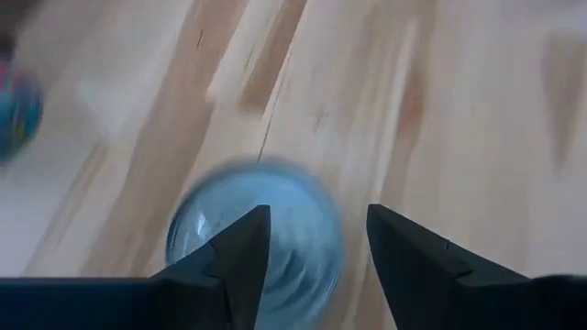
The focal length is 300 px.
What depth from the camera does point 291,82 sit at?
0.21 meters

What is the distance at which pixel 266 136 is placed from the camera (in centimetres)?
19.5

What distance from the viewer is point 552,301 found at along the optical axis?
39mm

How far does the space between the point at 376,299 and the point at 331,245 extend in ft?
0.14

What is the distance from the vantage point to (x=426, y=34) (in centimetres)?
22.1

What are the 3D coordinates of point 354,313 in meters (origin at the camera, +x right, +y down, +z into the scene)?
(0.032, 0.080, 0.162)

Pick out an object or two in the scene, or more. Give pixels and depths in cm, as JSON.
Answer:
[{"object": "silver-topped tin", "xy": [303, 233], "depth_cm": 15.3}]

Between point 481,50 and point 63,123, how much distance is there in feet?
0.98

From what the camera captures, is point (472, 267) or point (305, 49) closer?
point (472, 267)

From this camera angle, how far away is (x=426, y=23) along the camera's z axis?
22.5cm

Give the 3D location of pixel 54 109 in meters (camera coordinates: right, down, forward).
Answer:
(-0.165, -0.040, 0.201)

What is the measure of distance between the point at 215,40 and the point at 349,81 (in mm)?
104

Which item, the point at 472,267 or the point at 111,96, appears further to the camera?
the point at 111,96

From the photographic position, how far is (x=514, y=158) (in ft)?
0.62

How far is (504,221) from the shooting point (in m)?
0.18

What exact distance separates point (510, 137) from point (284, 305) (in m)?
0.18

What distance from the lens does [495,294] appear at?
0.158ft

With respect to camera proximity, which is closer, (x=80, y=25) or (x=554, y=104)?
(x=554, y=104)
